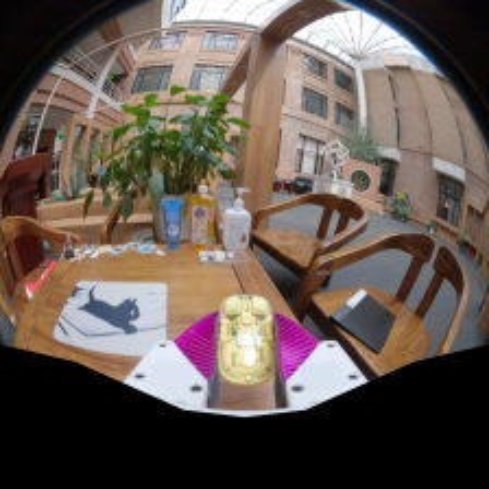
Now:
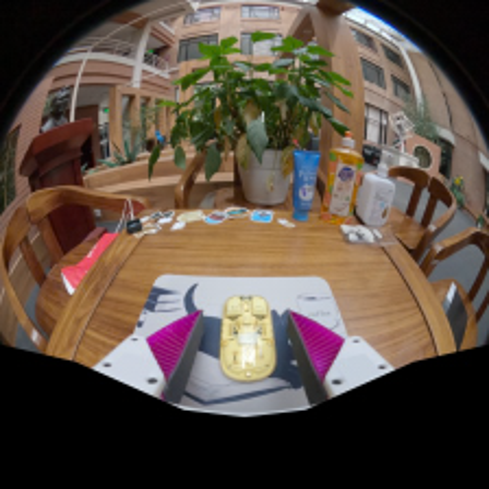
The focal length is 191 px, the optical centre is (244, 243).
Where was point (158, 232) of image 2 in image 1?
[82, 259]
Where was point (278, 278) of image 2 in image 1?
[138, 283]
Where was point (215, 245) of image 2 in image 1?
[111, 266]
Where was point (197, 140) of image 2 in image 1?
[119, 188]
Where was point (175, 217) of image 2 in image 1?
[94, 249]
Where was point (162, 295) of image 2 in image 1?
[79, 291]
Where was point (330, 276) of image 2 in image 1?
[172, 283]
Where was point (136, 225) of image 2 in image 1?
[71, 254]
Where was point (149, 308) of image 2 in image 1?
[72, 296]
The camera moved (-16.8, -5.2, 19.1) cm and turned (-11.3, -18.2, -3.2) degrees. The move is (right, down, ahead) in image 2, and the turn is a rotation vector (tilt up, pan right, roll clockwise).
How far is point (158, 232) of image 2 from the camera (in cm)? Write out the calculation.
Same point in image 1: (82, 259)
Lens distortion: too large to triangulate
Depth: about 38.8 cm
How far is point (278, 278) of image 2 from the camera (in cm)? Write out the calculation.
Same point in image 1: (138, 283)
Lens distortion: too large to triangulate
Depth: about 27.6 cm
